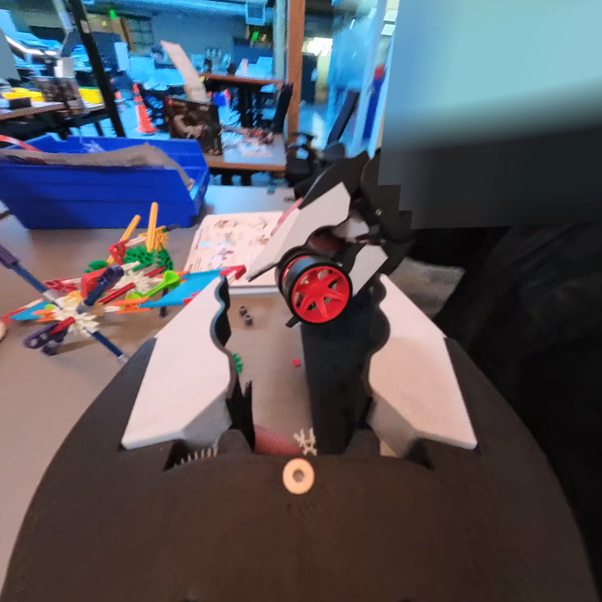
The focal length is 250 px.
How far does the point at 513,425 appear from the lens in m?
0.062

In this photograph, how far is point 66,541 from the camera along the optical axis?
4.4cm

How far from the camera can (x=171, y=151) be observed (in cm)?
54.1

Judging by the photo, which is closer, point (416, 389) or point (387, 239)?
point (416, 389)

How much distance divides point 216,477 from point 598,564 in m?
0.257

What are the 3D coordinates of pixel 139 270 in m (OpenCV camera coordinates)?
(-0.152, -0.029, 0.238)

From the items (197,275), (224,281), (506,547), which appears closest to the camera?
(506,547)

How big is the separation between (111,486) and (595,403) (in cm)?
25.0

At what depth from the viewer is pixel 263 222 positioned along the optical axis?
1.452ft

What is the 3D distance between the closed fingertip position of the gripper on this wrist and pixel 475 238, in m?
0.302

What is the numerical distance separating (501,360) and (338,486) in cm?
24.5

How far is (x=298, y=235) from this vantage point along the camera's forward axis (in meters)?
0.186

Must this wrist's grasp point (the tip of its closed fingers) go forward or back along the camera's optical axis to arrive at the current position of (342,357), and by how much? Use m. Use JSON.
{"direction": "forward", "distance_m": 0.091}

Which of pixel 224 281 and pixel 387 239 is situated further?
pixel 387 239

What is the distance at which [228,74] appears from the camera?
224.3cm

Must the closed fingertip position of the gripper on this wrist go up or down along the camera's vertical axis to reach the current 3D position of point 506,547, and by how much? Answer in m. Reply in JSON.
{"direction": "down", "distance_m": 0.055}

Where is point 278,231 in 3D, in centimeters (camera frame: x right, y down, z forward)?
(-1.7, -5.2, 18.7)

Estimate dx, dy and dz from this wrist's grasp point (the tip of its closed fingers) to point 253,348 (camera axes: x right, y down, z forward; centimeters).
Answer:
(-5.1, 6.6, 12.0)

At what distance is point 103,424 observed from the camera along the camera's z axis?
62 mm

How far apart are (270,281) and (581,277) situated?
29.1 cm

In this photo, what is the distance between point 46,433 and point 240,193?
0.554 meters

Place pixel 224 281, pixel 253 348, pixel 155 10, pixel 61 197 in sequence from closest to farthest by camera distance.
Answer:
pixel 224 281
pixel 253 348
pixel 61 197
pixel 155 10

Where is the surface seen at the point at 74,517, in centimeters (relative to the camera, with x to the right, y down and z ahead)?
(-4.2, 4.0, 4.7)

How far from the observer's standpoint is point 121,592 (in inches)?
1.45

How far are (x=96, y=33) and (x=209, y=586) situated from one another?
22.397ft

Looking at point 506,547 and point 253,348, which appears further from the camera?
point 253,348

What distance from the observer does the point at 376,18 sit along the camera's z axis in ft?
11.906
